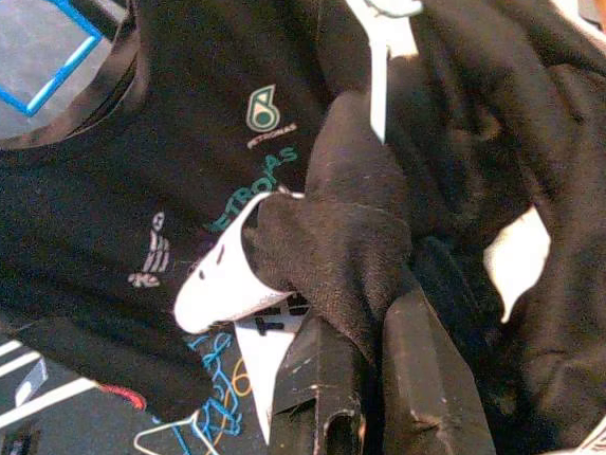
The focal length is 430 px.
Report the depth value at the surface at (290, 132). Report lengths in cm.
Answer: 35.1
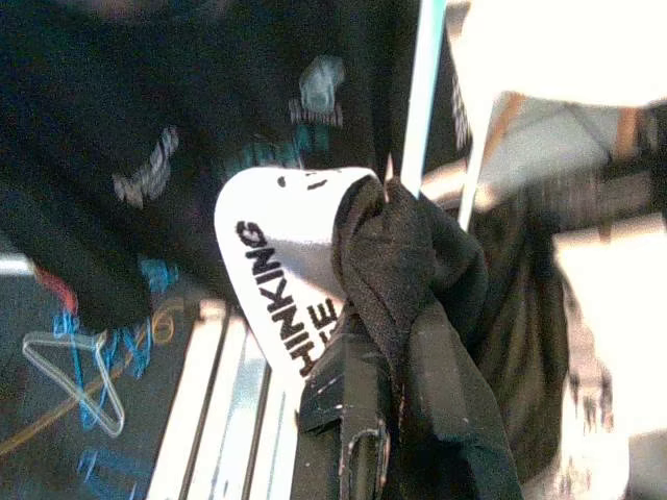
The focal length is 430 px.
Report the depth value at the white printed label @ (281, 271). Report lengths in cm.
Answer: 12.2
